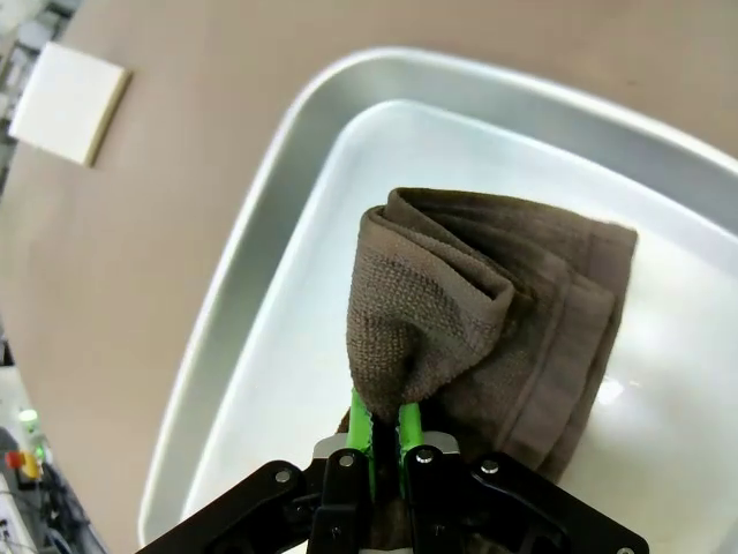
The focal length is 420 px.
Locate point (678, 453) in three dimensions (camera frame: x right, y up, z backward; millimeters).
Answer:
(117, -64, -120)

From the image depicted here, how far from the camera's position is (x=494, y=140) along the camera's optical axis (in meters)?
0.17

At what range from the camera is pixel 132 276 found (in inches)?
11.39

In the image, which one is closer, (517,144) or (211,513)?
(211,513)

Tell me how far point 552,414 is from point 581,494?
1.63 inches

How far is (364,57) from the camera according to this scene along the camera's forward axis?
6.85 inches

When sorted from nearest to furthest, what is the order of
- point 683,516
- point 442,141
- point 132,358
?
point 683,516 → point 442,141 → point 132,358

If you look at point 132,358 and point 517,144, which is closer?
point 517,144

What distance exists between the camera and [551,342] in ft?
0.44

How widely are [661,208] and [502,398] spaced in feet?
0.31

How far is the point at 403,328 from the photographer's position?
120mm

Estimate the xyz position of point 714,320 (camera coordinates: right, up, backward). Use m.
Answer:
(0.129, -0.013, -0.119)

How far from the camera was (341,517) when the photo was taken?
0.08 metres

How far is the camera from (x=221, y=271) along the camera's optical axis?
199mm

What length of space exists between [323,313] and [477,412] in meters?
0.09

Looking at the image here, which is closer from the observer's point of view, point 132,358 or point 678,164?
point 678,164

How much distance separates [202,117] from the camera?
0.878 ft

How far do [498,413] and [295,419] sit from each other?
0.11 m

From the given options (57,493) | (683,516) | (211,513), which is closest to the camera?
(211,513)

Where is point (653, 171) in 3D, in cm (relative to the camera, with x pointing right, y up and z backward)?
(10.6, 4.2, -12.9)

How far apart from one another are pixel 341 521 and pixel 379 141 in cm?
16.4

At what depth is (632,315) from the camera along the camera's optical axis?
5.36 inches

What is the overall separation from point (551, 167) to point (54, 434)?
53.0cm
